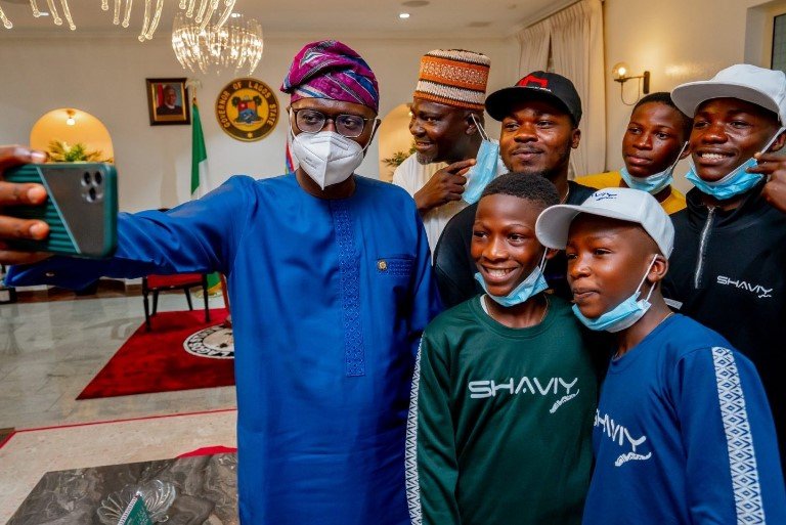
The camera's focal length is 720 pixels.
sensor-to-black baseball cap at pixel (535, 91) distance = 5 feet.
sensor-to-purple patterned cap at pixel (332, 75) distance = 5 feet.
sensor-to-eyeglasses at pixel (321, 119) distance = 5 feet.
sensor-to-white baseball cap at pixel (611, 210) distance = 4 feet.
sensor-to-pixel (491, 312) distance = 5 feet.
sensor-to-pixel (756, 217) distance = 5 feet.
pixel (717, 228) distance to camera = 5 feet.
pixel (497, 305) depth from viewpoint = 5 feet.
